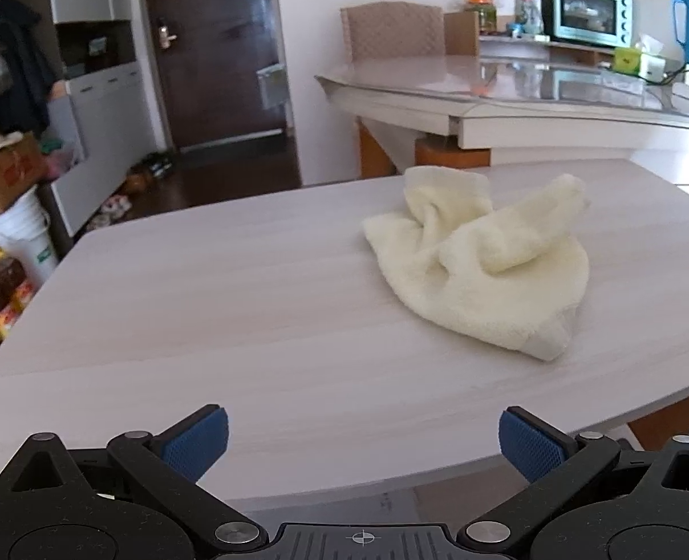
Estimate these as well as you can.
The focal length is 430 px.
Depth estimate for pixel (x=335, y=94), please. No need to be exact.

about 67 cm

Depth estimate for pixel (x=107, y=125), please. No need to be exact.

about 229 cm

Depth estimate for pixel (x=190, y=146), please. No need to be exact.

about 332 cm

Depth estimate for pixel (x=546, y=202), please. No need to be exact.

about 30 cm

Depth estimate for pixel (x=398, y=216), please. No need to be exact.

about 40 cm

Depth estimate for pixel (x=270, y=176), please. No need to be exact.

about 248 cm

